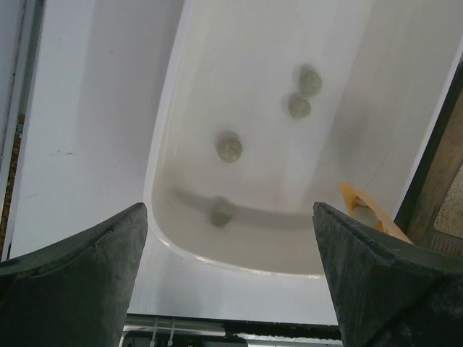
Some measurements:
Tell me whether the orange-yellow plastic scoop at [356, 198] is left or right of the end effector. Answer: Easy: right.
